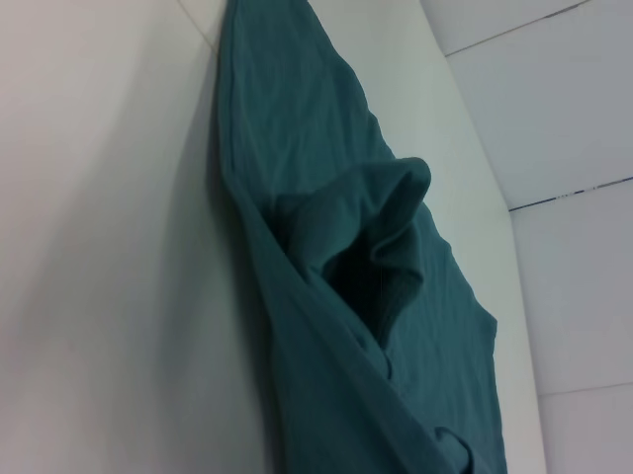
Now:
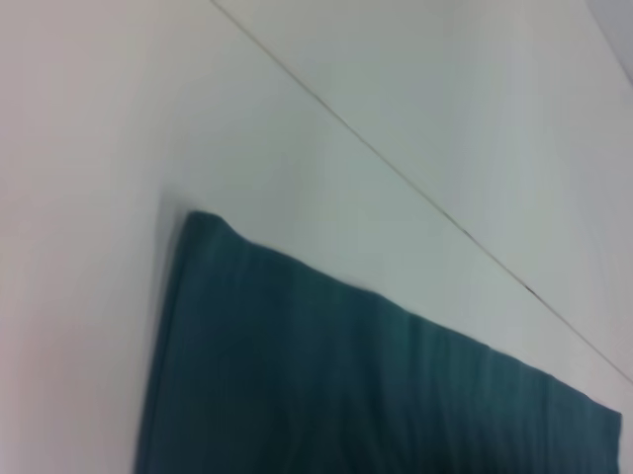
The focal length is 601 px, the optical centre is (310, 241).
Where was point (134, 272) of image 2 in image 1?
[45, 218]
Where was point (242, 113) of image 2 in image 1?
[183, 93]
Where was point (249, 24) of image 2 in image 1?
[196, 14]
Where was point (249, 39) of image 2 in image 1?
[195, 28]
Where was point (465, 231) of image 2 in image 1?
hidden
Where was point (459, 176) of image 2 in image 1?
hidden
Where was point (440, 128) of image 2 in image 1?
hidden
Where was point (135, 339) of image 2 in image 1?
[37, 298]
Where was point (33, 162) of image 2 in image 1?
out of view
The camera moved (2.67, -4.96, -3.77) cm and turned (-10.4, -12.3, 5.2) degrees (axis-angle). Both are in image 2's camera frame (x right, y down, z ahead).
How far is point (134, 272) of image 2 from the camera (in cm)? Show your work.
Match in image 1: (45, 218)
Lens distortion: small
Without the rotation = (45, 218) rotated by (10.4, 12.3, -5.2) degrees = (179, 129)
Disparity in y = 129 - 272 = -143 px
Pixels from centre = 129 - 241 = -112 px
Depth = (focal length * move down - pixels from centre * move ahead) / disparity = (601 * (-4.96) - (-112) * (-3.77)) / (-143) = (-2980.96 - 422.24) / (-143) = -3403.2 / (-143) = 23.8 cm
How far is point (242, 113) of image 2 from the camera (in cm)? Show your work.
Match in image 1: (183, 93)
Lens distortion: small
Without the rotation = (183, 93) rotated by (10.4, 12.3, -5.2) degrees = (292, -17)
Disparity in y = -17 - 113 = -130 px
Pixels from centre = -17 - 241 = -258 px
Depth = (focal length * move down - pixels from centre * move ahead) / disparity = (601 * (-4.96) - (-258) * (-3.77)) / (-130) = (-2980.96 - 972.66) / (-130) = -3953.62 / (-130) = 30.4 cm
